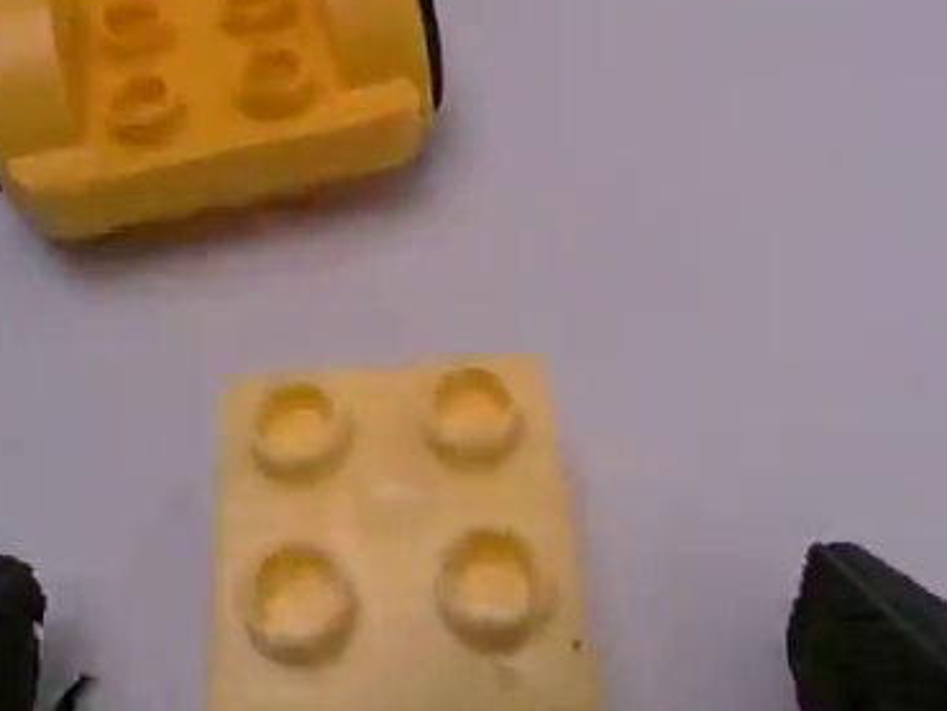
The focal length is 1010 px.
Question: How far is it from the fingertips to the yellow block seen at [403, 696]? (Unit: millimeters) Roughly is fine.
Answer: 14 millimetres

